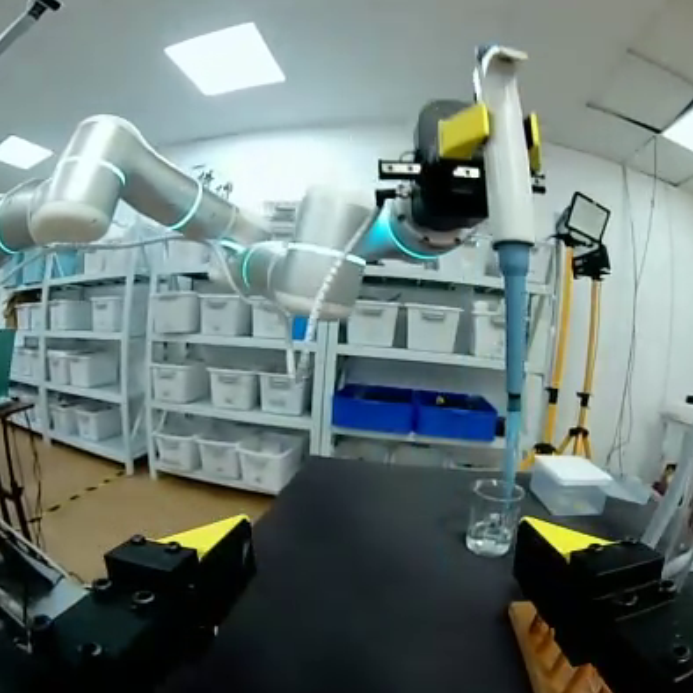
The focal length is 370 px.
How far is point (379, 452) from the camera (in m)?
2.252
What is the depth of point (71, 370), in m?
2.054
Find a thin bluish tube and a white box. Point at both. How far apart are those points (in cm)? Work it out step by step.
Thin bluish tube: at (510, 252), depth ≈ 17.6 cm
White box: at (433, 324), depth ≈ 183.7 cm
Gap across the image ≈ 32.0 cm
Depth gap = 183.7 - 17.6 = 166.1 cm
Total distance = sqrt(gap across the image^2 + depth gap^2) = sqrt(32.0^2 + 166.1^2) = 169.2 cm
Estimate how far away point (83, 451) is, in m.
2.233
